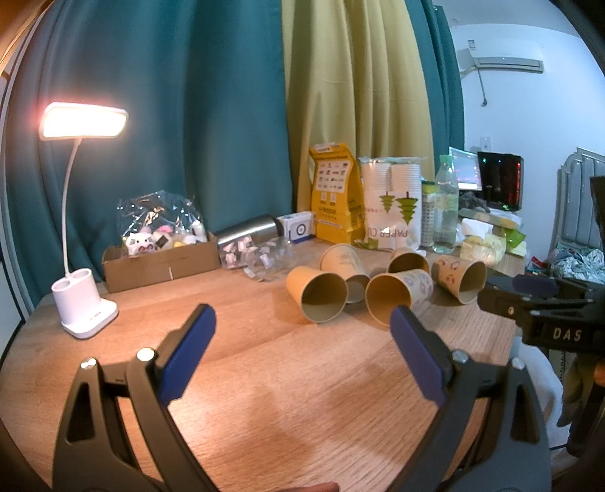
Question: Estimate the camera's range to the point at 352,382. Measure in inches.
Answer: 7.6 in

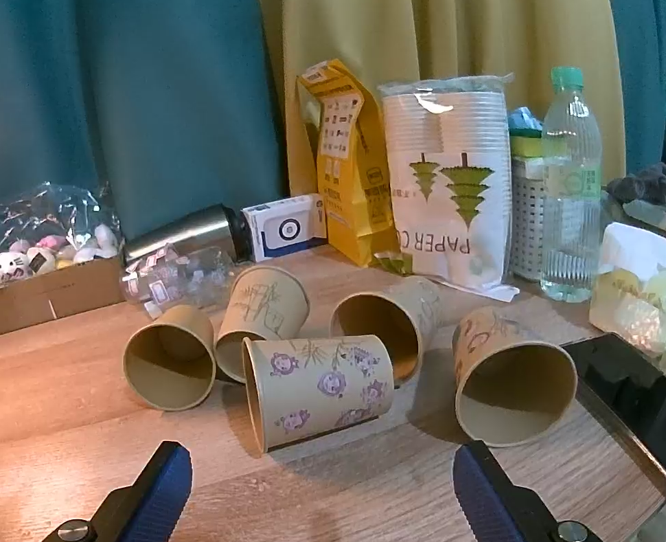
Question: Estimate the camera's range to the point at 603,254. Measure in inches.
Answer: 13.1 in

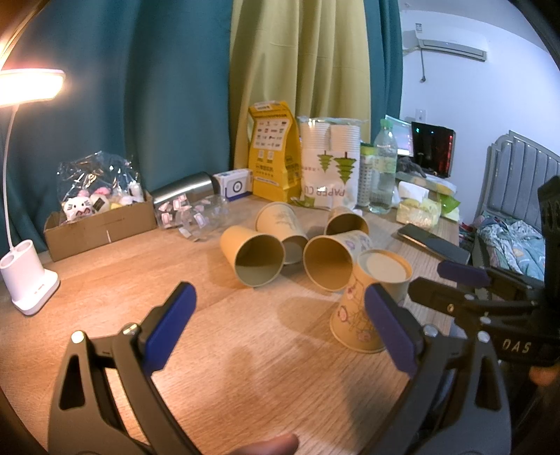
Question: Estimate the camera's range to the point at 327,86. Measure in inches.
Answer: 25.9 in

